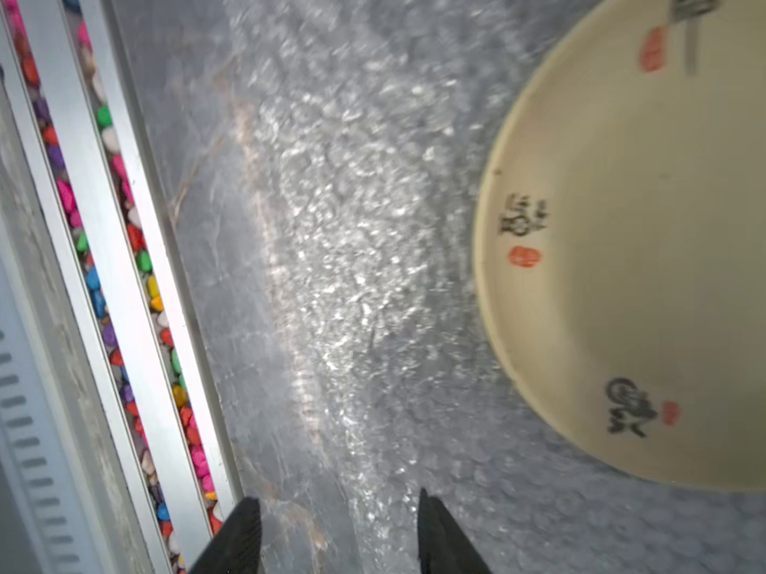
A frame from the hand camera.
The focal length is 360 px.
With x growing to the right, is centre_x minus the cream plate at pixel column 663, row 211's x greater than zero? no
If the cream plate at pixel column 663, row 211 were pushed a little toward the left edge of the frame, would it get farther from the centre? no
